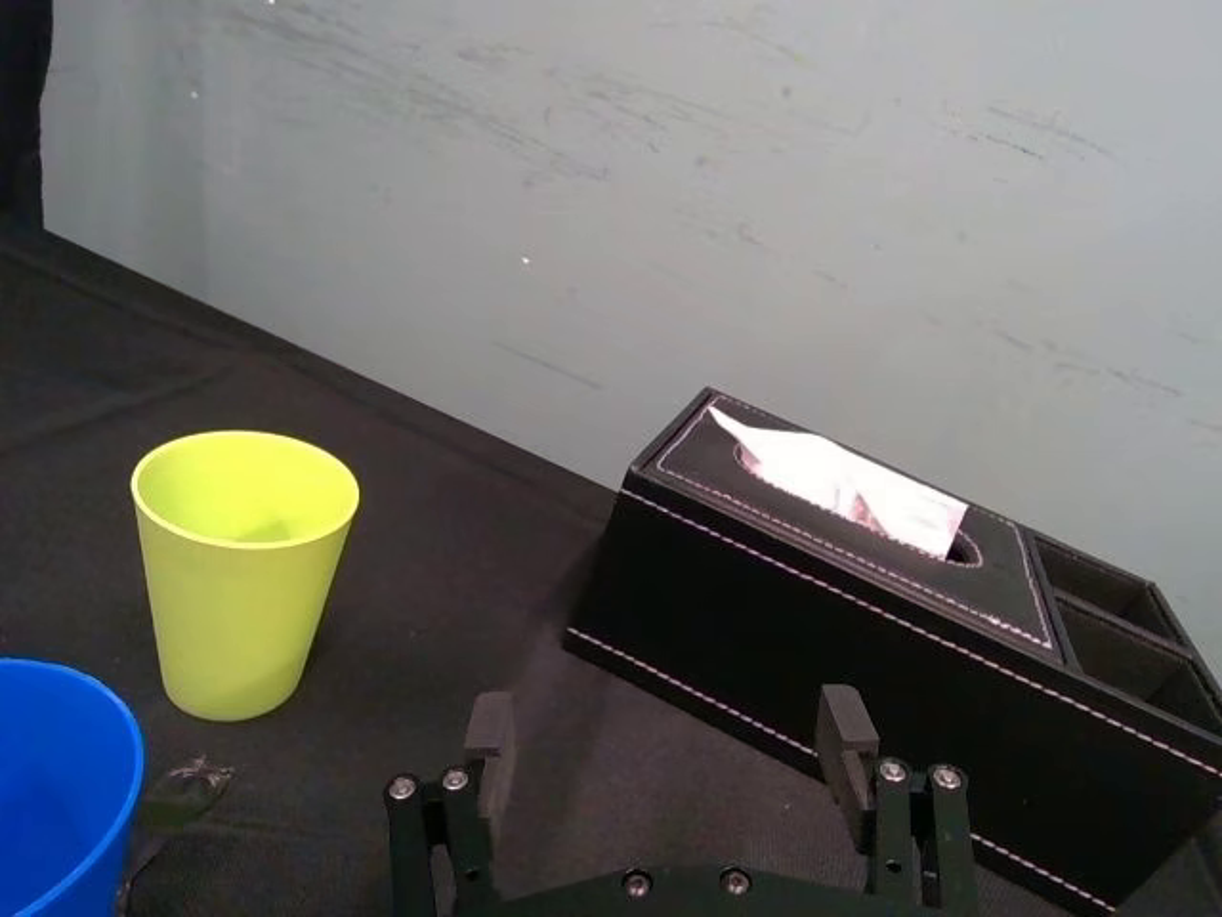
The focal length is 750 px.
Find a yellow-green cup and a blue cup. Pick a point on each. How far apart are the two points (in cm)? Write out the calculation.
Yellow-green cup: pixel (245, 570), depth ≈ 21.1 cm
Blue cup: pixel (58, 784), depth ≈ 16.6 cm
Offset in the image plane ≈ 4.6 cm
Depth offset = 21.1 − 16.6 = 4.5 cm
Total distance = √(offset in the image plane² + depth offset²) = √(4.6² + 4.5²) = 6.4 cm
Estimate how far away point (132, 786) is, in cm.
13.9
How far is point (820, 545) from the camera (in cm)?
28.5
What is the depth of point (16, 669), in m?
0.154
